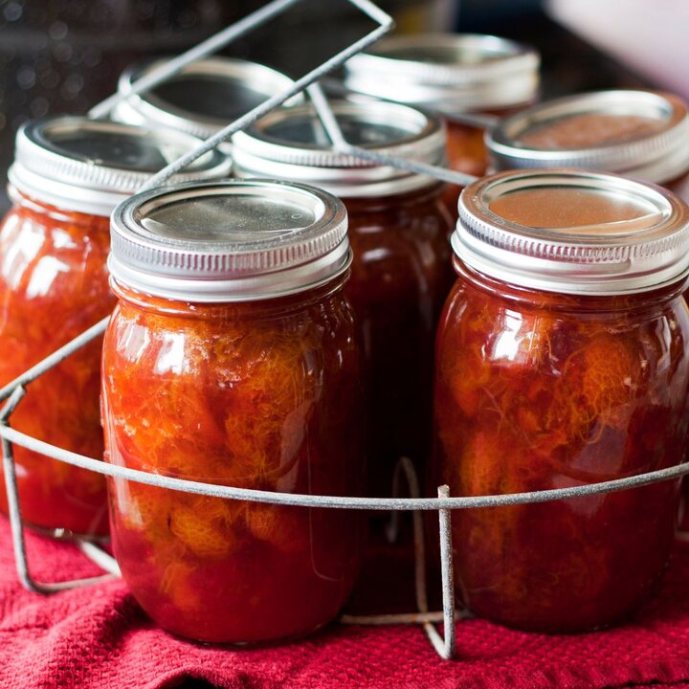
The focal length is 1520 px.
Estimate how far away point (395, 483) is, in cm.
55.8
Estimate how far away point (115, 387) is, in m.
0.474
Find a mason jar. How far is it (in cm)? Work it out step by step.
Position in the image: (233, 407)
Edge pixels: (225, 185), (240, 640)
Span in the image = √((240 − 225)² + (640 − 185)²) = 455 px
True span ≈ 14.1 cm
Depth = focal length × true span ÷ span in the image = 1520 × 14.1 ÷ 455 = 47.1 cm
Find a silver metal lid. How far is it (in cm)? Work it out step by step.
Position in the image: (229, 241)
Edge pixels: (112, 245), (345, 235)
Span in the image = √((345 − 112)² + (245 − 235)²) = 233 px
True span ≈ 7.1 cm
Depth = focal length × true span ÷ span in the image = 1520 × 7.1 ÷ 233 = 46.3 cm
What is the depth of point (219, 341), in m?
0.456
